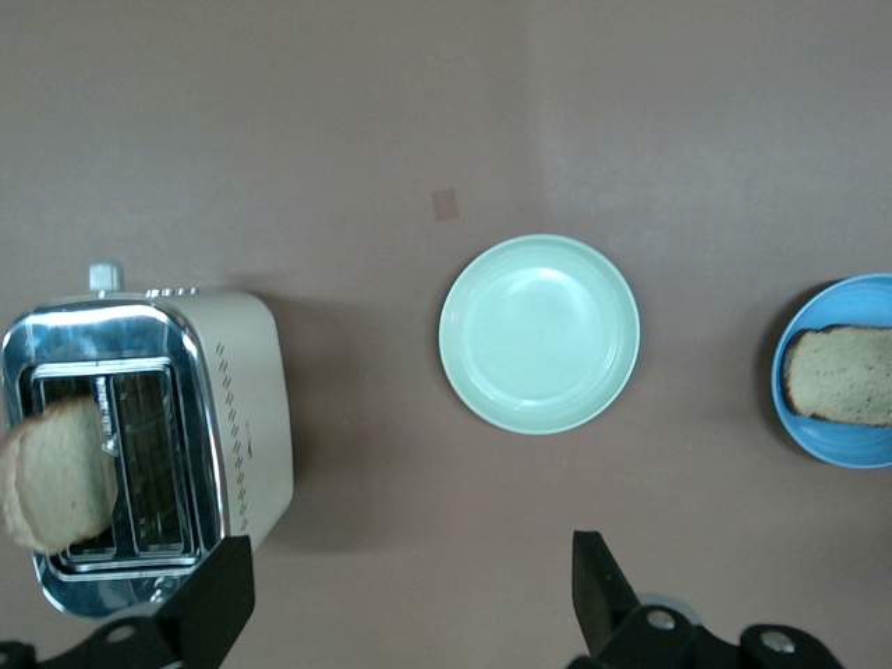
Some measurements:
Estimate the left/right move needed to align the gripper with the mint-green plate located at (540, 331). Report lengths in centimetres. Should be 10.1 centimetres to the right.
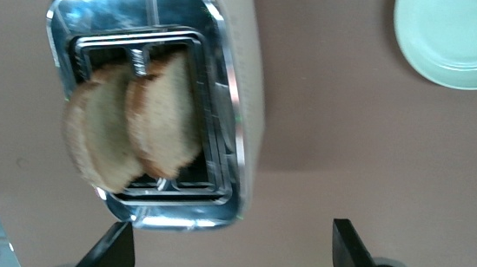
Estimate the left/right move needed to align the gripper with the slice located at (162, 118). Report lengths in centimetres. Should be 6.3 centimetres to the left.
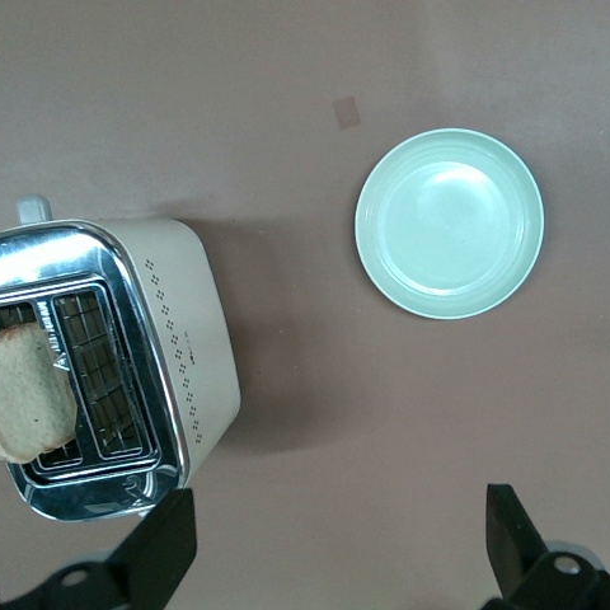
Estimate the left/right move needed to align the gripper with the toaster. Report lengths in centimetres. Should be 18.5 centimetres to the left.
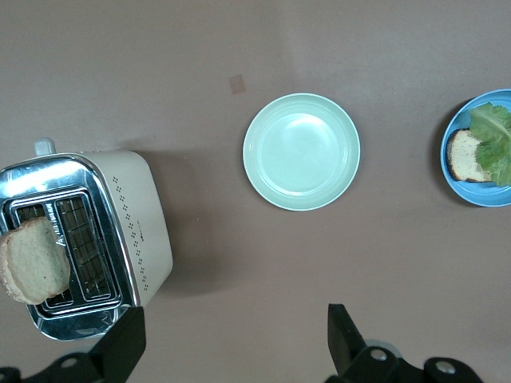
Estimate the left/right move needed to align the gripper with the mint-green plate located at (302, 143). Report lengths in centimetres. Should be 8.7 centimetres to the right.
